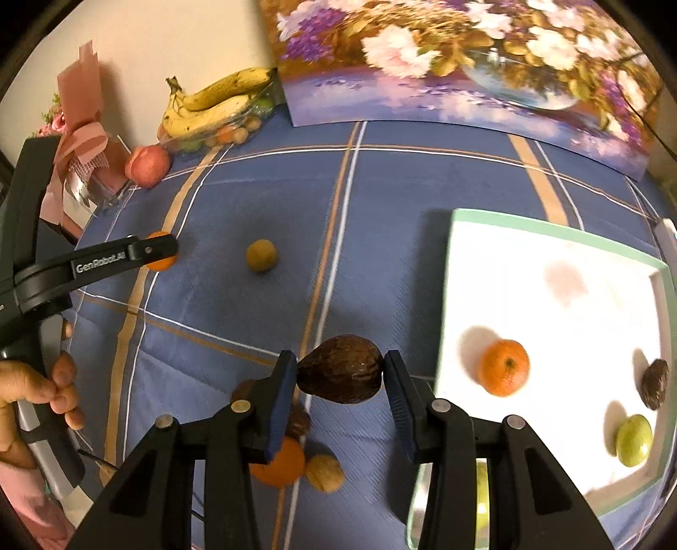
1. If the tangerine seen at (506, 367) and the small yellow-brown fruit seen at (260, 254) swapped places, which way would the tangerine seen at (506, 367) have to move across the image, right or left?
left
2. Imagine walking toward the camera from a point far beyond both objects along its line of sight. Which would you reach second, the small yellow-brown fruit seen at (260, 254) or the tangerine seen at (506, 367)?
the tangerine
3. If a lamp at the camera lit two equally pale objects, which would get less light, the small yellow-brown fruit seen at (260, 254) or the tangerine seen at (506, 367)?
the small yellow-brown fruit
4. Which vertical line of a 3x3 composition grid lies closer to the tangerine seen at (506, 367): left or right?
right
